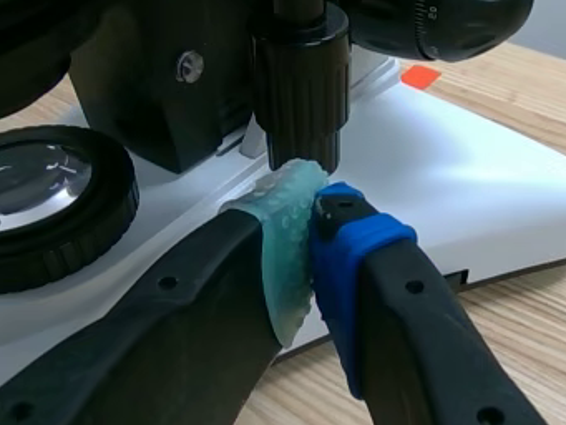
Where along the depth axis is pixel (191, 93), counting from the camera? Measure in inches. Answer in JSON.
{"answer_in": 8.1}
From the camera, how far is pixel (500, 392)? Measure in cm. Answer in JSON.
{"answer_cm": 6.9}
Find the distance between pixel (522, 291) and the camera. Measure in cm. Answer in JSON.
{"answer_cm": 26.7}
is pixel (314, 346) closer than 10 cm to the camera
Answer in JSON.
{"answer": false}
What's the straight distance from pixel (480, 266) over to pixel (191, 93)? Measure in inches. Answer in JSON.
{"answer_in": 5.1}
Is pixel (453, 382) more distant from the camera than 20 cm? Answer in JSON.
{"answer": false}
